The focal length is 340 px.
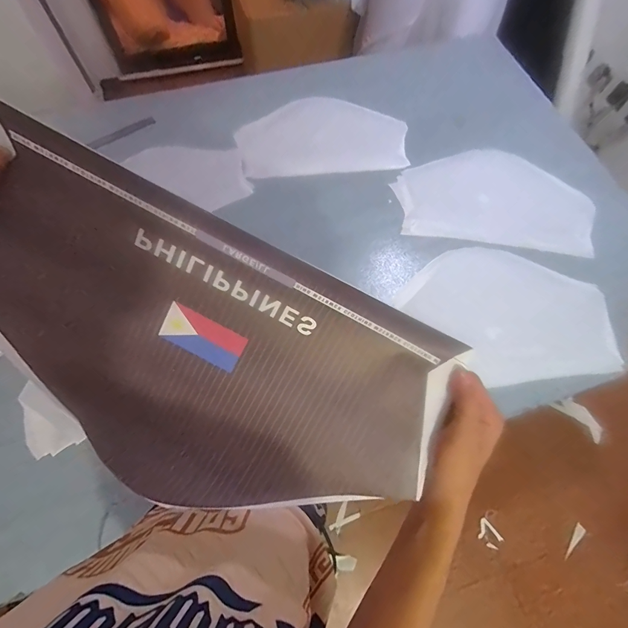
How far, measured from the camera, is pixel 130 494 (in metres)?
0.677

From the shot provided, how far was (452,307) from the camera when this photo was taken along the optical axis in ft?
2.699

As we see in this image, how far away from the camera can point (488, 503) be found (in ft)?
4.117

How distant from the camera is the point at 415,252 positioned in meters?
0.900

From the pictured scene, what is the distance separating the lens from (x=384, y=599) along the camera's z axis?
0.316 metres

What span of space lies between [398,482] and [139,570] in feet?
0.808

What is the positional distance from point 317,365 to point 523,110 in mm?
1160

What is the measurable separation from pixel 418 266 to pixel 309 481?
2.262ft

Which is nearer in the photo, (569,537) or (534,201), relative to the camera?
(534,201)

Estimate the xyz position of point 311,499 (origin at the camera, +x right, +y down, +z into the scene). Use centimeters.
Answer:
(-0.2, 16.7, 30.8)

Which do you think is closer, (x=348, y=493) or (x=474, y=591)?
(x=348, y=493)

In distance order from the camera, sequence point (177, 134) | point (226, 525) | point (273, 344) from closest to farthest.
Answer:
point (273, 344) → point (226, 525) → point (177, 134)

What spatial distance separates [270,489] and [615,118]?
2282 mm

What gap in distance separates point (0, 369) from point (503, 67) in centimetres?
156.9

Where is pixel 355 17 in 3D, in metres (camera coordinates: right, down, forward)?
(0.213, -1.522, 1.760)

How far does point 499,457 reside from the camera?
128.1 cm

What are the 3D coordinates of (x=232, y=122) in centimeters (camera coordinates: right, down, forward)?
(-27.8, -65.2, 116.4)

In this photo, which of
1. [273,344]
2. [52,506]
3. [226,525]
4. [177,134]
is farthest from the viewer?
[177,134]

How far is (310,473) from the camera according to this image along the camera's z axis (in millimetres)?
313

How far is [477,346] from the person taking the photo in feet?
2.575

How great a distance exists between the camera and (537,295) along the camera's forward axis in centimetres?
80.8

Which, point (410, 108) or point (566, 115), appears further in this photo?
point (566, 115)

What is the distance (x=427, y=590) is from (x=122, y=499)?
624 millimetres
